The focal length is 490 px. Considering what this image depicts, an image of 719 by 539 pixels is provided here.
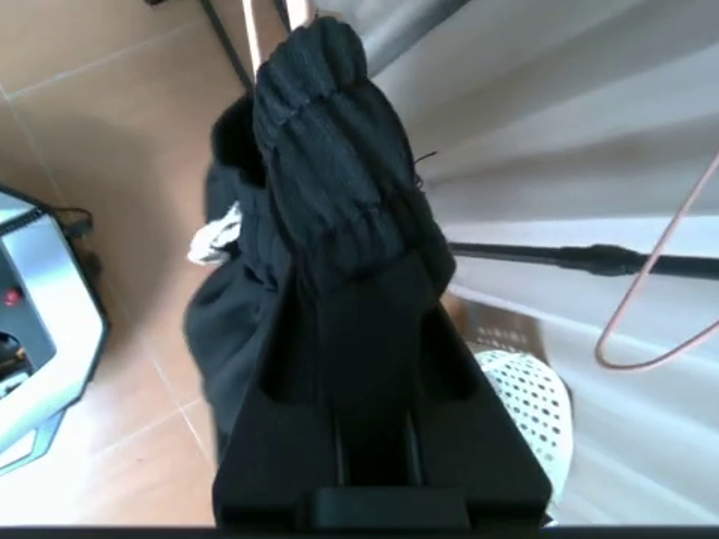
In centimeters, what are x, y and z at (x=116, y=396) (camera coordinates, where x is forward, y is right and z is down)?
(113.9, -59.9, 31.2)

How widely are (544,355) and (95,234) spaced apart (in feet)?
3.61

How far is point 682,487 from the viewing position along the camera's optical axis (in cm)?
93.3

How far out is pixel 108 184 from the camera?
42.97 inches

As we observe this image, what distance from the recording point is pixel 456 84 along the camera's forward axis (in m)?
0.98

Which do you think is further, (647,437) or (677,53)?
(647,437)

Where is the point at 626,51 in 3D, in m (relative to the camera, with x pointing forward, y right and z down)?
(0.603, 0.314, -0.258)

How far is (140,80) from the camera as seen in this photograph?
3.605 feet

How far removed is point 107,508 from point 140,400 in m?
0.29

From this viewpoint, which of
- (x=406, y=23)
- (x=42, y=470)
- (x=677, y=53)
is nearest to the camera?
(x=677, y=53)

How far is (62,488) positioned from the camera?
1.11 meters

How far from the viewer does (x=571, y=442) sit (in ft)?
3.94

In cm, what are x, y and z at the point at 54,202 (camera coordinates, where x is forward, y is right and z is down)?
(105.5, -70.5, -15.5)

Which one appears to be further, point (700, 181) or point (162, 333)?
point (162, 333)

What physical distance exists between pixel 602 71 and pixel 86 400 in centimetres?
121.8

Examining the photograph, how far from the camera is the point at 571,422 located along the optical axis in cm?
120.1

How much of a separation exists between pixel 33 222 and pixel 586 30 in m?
0.94

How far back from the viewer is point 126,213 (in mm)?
1110

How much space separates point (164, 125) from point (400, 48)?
1.888ft

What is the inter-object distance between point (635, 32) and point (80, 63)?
42.55 inches

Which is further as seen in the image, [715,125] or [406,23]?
[406,23]

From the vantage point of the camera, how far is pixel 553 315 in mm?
1006

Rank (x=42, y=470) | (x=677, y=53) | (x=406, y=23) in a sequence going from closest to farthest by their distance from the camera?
(x=677, y=53), (x=406, y=23), (x=42, y=470)
